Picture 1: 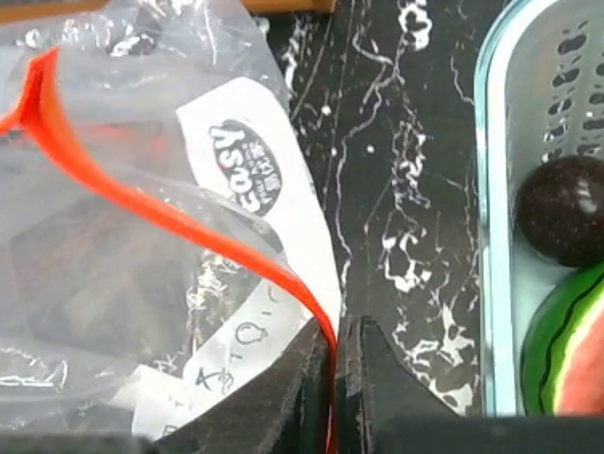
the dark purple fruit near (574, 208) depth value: 335 mm.
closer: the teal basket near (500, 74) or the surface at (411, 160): The teal basket near (500, 74).
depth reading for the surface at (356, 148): 456 mm.
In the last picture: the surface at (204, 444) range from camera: 74 mm.
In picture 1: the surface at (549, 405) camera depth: 313 mm.
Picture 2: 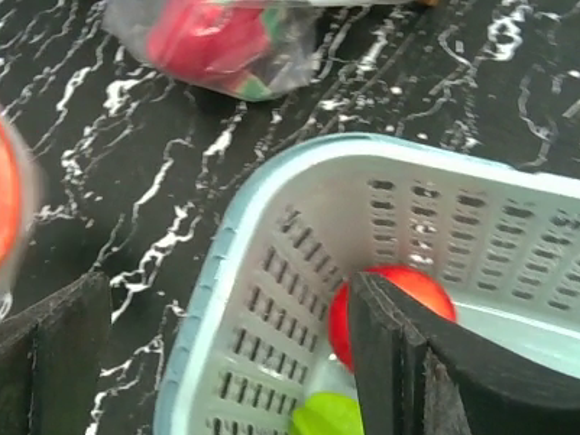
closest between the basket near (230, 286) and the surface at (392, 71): The basket near (230, 286).
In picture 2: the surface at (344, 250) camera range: 367 mm.
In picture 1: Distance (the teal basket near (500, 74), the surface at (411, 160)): 188 mm.
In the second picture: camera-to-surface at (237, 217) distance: 266 mm.
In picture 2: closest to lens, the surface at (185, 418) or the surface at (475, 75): The surface at (185, 418).
